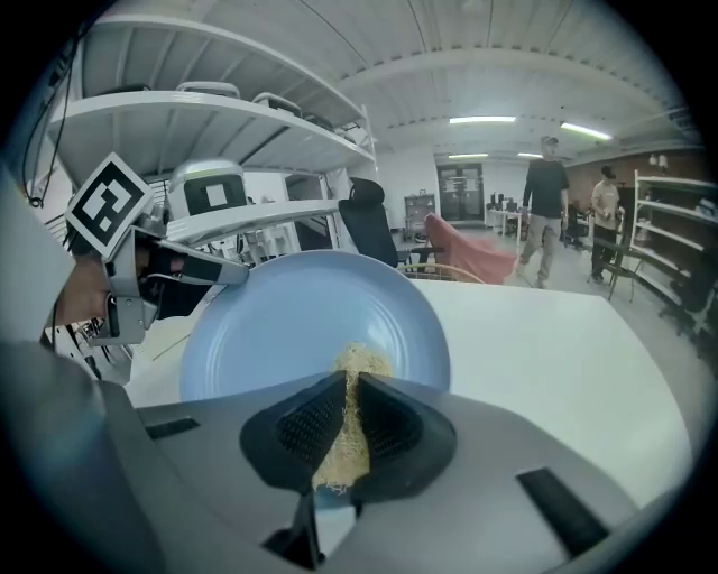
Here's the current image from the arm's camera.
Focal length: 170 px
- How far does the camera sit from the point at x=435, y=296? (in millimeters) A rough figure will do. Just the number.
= 291
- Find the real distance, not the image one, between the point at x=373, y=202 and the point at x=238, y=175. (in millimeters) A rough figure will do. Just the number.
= 758
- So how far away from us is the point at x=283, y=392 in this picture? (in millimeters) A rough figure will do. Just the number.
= 73
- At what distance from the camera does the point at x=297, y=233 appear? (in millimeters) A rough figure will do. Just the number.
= 3628
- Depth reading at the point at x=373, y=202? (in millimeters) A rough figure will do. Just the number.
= 1000
